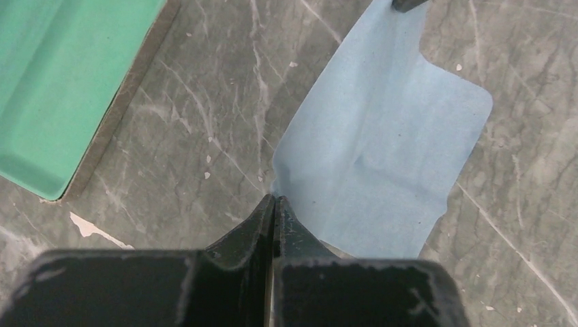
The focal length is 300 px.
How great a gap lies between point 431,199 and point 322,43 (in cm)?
12.4

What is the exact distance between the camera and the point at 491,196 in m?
0.186

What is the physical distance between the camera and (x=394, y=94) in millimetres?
189

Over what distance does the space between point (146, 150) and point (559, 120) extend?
0.888 feet

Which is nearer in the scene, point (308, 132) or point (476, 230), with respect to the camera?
point (308, 132)

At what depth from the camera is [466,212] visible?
0.186 metres

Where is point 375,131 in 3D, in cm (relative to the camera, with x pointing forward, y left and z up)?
(19.0, -5.7, 2.2)

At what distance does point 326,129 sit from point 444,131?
0.084m

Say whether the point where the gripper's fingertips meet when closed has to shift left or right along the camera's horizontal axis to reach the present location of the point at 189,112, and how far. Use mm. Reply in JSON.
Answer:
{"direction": "left", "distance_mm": 61}

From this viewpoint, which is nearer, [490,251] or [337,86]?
[337,86]

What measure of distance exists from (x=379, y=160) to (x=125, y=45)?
0.189 m

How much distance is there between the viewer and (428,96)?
191 mm

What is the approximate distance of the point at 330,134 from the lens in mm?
164

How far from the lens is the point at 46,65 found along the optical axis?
0.655 ft

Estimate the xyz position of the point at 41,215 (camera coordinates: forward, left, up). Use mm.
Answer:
(201, 171, -35)

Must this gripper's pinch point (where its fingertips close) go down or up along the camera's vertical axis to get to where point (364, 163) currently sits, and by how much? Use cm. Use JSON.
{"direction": "up", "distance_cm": 1.9}

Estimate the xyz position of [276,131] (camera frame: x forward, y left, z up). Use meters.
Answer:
(0.195, 0.008, 0.022)

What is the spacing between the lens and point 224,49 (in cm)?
20.0

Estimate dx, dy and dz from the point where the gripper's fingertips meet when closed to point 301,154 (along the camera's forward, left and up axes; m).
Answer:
(0.013, -0.013, 0.023)

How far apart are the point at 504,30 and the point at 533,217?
12.2 cm

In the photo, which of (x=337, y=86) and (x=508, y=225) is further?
(x=508, y=225)

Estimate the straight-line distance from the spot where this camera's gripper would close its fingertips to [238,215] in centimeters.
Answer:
5.4

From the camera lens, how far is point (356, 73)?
6.34 inches

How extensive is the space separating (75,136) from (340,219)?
187 millimetres

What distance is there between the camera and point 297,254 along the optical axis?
0.076 metres
